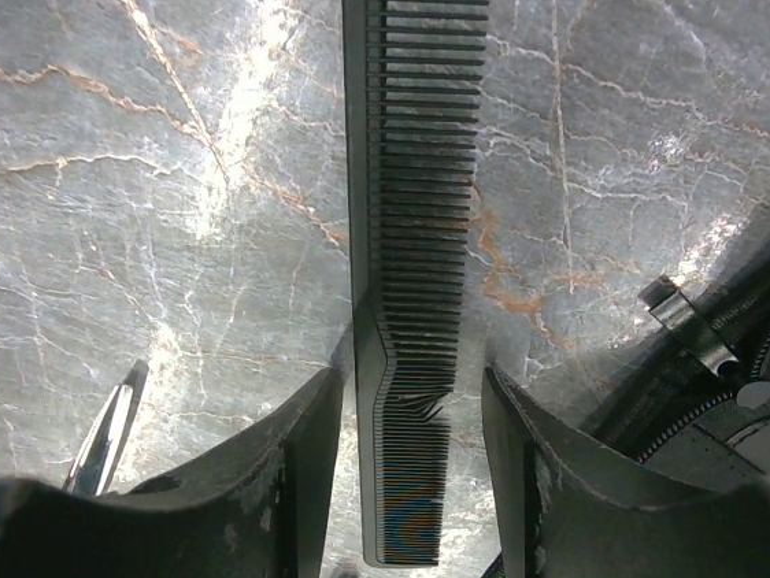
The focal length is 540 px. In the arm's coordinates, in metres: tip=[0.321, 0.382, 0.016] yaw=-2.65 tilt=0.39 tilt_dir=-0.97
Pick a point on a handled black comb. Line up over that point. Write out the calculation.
Handled black comb: at (413, 28)
Where the gripper would land: (411, 376)
Error right in the image ≈ 0.001 m
Error up in the image ≈ 0.087 m
Image right, in the arm's axes = (cos(yaw), sin(yaw)) = (cos(-2.65), sin(-2.65)) = (-0.882, -0.472)
Image up, in the arm's axes = (-sin(yaw), cos(yaw)) = (0.472, -0.882)
Move = error right · image right + error up · image up = 0.001 · (-0.882, -0.472) + 0.087 · (0.472, -0.882) = (0.040, -0.077) m
Goal = tip + move = (0.321, 0.382) + (0.040, -0.077) = (0.361, 0.305) m
Length of the move = √(0.040² + (-0.077)²) = 0.087 m
Lined up already (within 0.02 m)? 0.087 ≥ 0.02, so no
